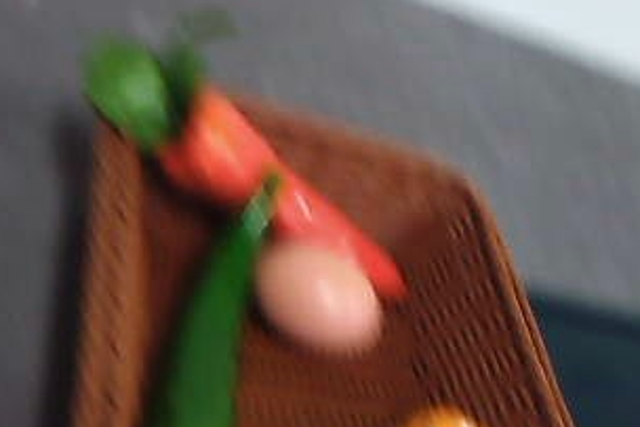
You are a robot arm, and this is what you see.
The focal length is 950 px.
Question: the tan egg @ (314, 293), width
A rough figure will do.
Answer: Around 6 cm

